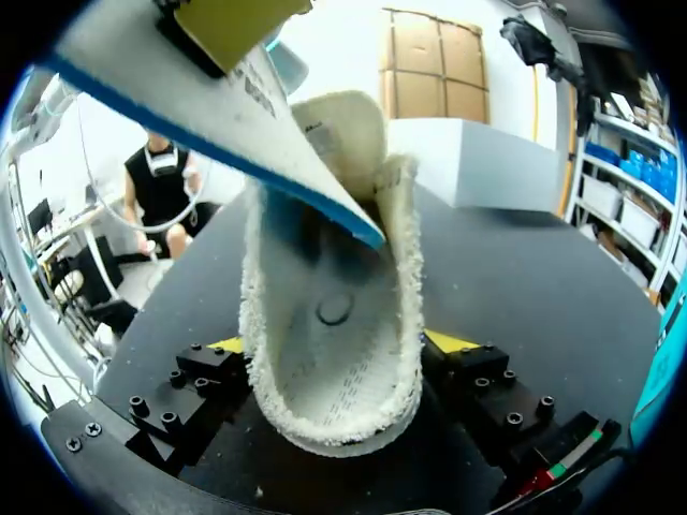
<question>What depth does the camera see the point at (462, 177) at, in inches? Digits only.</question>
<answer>11.9</answer>
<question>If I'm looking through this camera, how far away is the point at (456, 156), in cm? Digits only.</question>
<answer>29.2</answer>
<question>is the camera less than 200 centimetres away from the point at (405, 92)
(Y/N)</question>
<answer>Y</answer>
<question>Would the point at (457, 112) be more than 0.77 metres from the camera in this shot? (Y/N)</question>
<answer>Y</answer>
